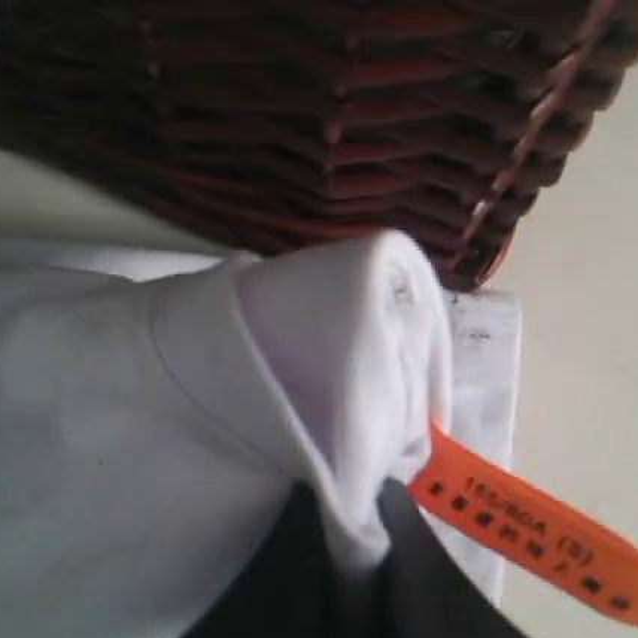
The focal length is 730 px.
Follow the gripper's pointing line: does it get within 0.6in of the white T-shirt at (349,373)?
Nope

